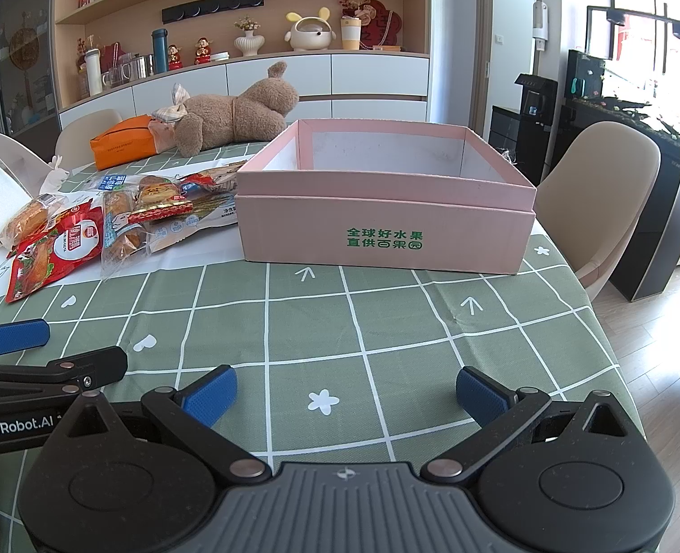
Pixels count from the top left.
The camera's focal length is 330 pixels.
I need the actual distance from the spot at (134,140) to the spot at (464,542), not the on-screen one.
26.2 in
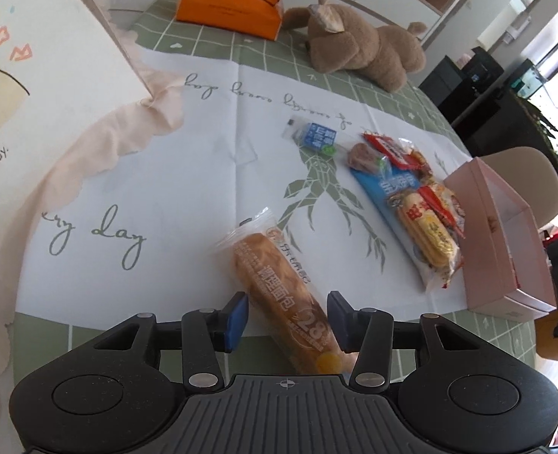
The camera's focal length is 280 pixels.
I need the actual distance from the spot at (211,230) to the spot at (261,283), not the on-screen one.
2.7 in
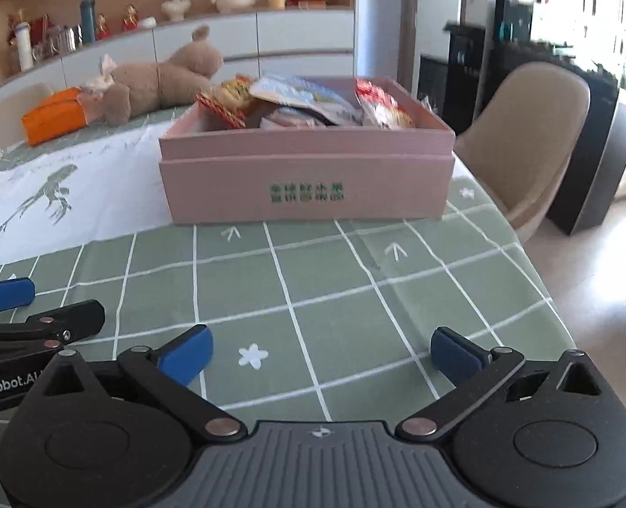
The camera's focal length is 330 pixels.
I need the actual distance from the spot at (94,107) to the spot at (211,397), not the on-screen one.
24.0 in
